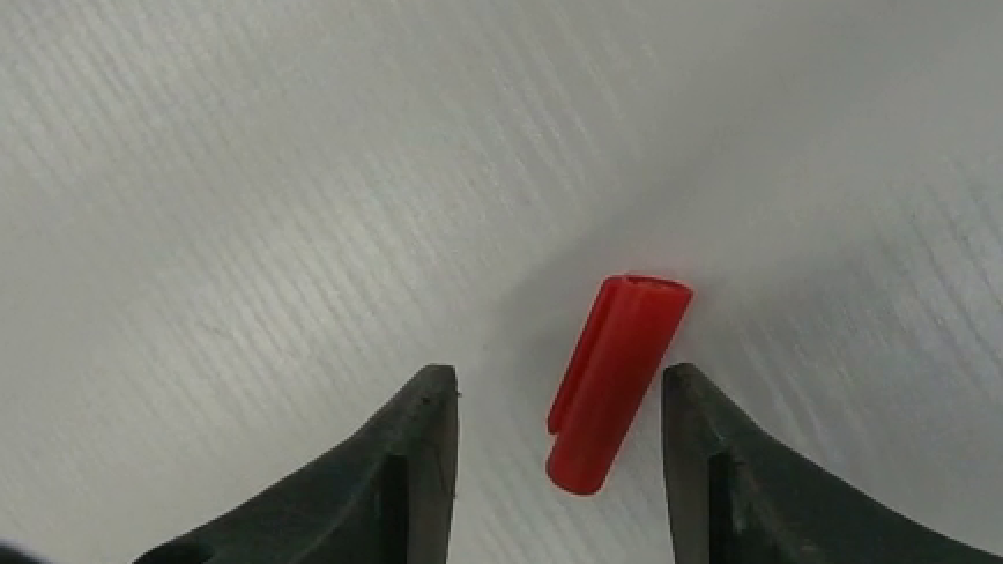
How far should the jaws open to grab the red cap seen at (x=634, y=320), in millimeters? about 14 millimeters
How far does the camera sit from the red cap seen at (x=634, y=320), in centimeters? about 15 centimeters
